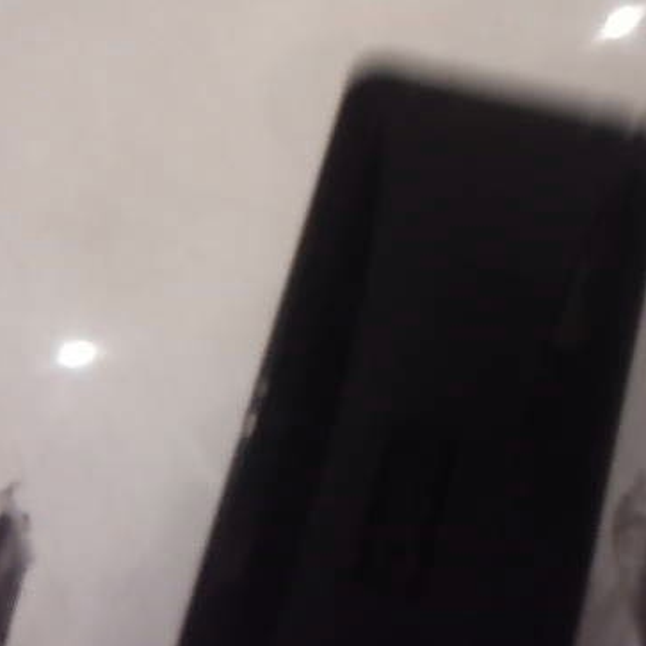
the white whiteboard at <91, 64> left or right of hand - left
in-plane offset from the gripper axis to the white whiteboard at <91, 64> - left: 5.6 cm, then up: 2.8 cm
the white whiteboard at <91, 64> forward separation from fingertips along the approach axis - 9.6 cm
